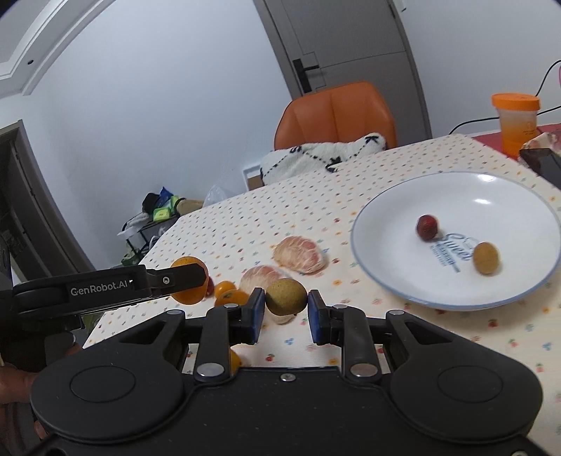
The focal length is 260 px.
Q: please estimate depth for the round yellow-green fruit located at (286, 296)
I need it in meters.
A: Looks like 0.13m.
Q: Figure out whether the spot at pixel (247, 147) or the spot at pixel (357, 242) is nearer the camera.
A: The spot at pixel (357, 242) is closer to the camera.
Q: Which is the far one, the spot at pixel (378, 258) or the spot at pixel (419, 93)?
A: Probably the spot at pixel (419, 93).
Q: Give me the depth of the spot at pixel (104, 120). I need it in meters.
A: It's about 1.61m away.
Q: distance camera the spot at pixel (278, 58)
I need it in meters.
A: Maybe 1.42m.
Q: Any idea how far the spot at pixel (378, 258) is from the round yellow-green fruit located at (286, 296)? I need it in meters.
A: Approximately 0.13m.
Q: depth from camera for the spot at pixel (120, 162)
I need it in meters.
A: I'd estimate 1.81m.
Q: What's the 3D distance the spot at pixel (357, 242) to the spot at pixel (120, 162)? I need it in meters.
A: I'd say 2.23m.
